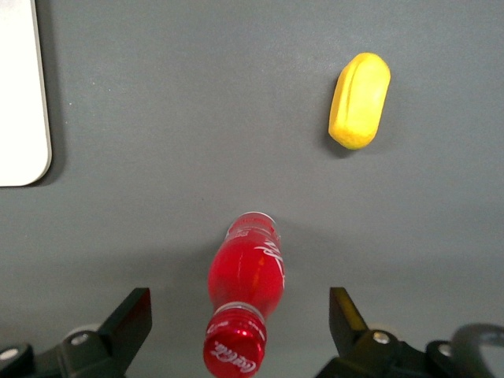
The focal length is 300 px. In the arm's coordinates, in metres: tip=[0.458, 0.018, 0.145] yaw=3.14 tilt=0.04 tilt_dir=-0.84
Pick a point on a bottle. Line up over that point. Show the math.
Bottle: at (245, 294)
Going straight down, the gripper lands at: (236, 293)
Error right in the image ≈ 0.004 m
Error up in the image ≈ -0.002 m
Image right, in the arm's axes = (cos(yaw), sin(yaw)) = (cos(3.14), sin(3.14)) = (-1.000, 0.002)
Image up, in the arm's axes = (-sin(yaw), cos(yaw)) = (-0.002, -1.000)
Move = error right * image right + error up * image up = 0.004 * (-1.000, 0.002) + (-0.002) * (-0.002, -1.000) = (-0.004, 0.002) m
Target = tip + move = (0.458, 0.018) + (-0.004, 0.002) = (0.454, 0.020) m
Length of the move = sqrt((-0.004)^2 + 0.002^2) = 0.004 m
Lined up already (within 0.02 m)? 0.004 < 0.02, so yes
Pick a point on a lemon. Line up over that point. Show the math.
Lemon: at (359, 100)
Going straight down, the gripper lands at: (236, 293)
Error right in the image ≈ 0.094 m
Error up in the image ≈ 0.114 m
Image right, in the arm's axes = (cos(yaw), sin(yaw)) = (cos(3.14), sin(3.14)) = (-1.000, 0.002)
Image up, in the arm's axes = (-sin(yaw), cos(yaw)) = (-0.002, -1.000)
Move = error right * image right + error up * image up = 0.094 * (-1.000, 0.002) + 0.114 * (-0.002, -1.000) = (-0.094, -0.114) m
Target = tip + move = (0.458, 0.018) + (-0.094, -0.114) = (0.364, -0.096) m
Length of the move = sqrt((-0.094)^2 + (-0.114)^2) = 0.148 m
Lined up already (within 0.02 m)? 0.148 >= 0.02, so no
